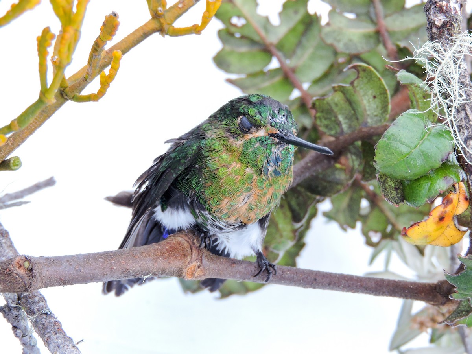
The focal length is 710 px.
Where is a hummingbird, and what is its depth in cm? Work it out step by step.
Position in the image: (218, 182)
Opposite edges: (104, 292), (292, 115)
Apparent size = √((292 - 104)² + (292 - 115)²) = 258 px
Actual size ≈ 6.6 cm
Distance from the camera = focal length × actual size / apparent size = 710 × 6.6 / 258 = 18.2 cm
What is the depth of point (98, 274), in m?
0.15
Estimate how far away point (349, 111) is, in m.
0.20
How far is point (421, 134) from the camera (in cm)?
14.7
